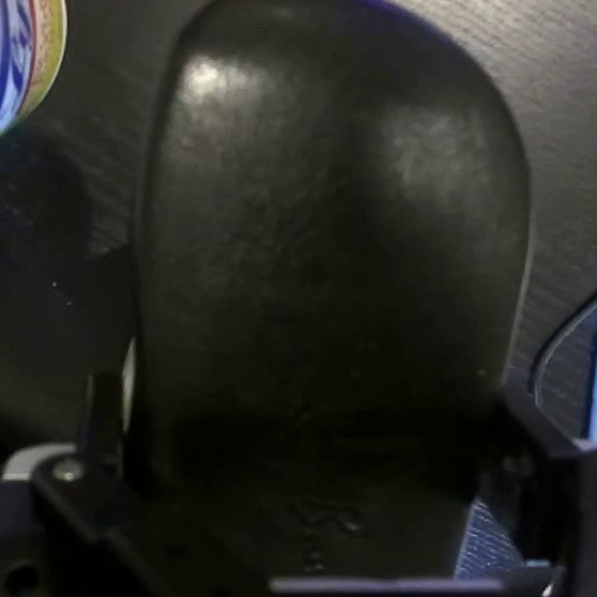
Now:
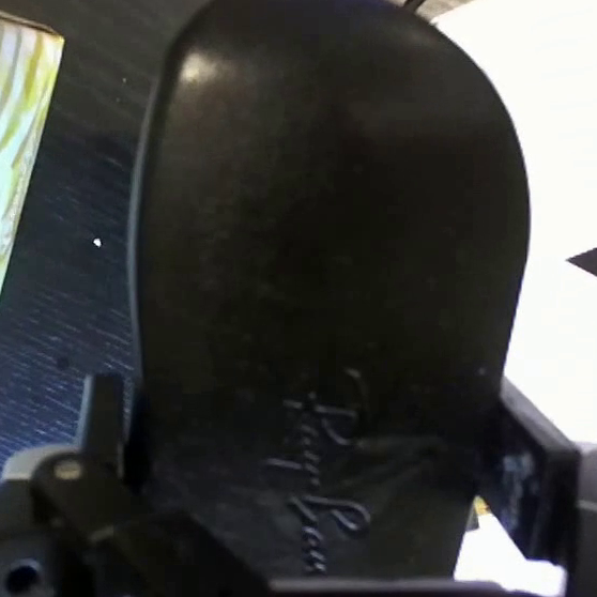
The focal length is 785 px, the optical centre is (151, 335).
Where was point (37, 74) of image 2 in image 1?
hidden
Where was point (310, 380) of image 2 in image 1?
moved
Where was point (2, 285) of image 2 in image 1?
hidden
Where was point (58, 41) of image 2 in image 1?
hidden
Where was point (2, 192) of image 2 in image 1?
hidden
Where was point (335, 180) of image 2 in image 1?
moved
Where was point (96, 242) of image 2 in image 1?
hidden
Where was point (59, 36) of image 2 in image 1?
hidden
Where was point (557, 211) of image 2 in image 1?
out of view
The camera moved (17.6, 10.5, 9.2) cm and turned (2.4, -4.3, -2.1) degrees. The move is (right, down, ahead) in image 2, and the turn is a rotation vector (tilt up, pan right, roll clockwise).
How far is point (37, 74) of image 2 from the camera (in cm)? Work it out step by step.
Match in image 1: hidden, so can't triangulate
Estimated depth: about 26.1 cm
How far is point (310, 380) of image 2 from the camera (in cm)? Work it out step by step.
Match in image 1: it moved, so can't triangulate
Estimated depth: about 14.6 cm
